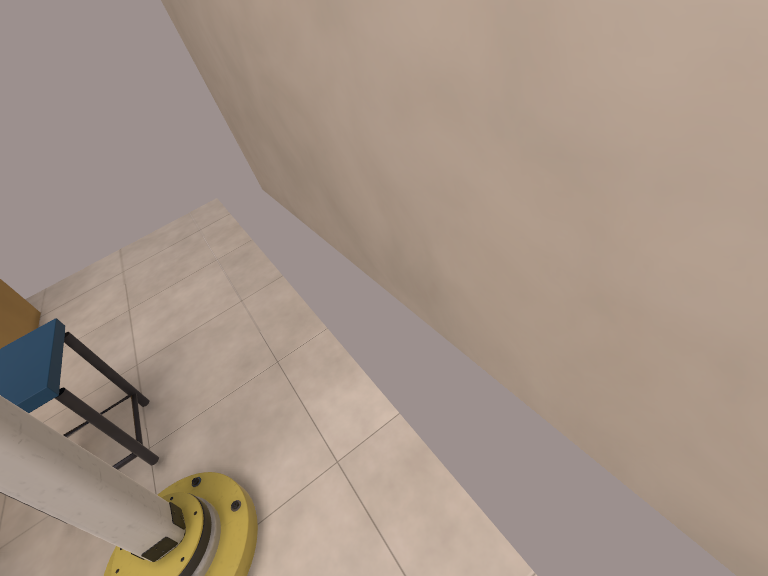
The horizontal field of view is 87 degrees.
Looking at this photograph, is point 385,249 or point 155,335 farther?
point 155,335

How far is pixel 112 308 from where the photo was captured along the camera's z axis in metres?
1.95

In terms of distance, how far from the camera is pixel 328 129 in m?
1.06

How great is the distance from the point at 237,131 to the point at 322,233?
2.738 ft

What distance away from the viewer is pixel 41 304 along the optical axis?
7.278ft

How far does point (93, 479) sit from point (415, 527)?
0.62 m

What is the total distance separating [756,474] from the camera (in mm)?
514

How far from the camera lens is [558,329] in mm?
699

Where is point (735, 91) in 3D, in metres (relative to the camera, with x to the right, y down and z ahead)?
(0.275, -0.154, 0.317)

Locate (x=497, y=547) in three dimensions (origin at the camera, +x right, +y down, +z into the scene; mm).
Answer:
(222, 509, 793)

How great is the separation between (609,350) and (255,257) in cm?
163.3

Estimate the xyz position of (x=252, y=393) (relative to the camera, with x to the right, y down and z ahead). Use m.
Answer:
(-0.416, 0.334, 1.282)

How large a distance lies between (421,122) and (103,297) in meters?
2.06

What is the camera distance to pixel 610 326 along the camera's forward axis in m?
0.59

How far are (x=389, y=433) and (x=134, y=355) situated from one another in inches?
45.94

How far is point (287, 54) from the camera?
1.01 m

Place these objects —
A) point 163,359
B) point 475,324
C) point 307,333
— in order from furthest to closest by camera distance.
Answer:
point 163,359
point 307,333
point 475,324

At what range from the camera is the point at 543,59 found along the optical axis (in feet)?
1.44

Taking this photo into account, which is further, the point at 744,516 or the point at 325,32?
the point at 325,32

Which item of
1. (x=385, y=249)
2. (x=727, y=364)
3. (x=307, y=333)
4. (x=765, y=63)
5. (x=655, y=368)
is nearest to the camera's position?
(x=765, y=63)

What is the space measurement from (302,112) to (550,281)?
0.87 m

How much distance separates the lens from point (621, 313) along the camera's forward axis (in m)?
0.55

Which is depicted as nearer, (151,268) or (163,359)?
(163,359)
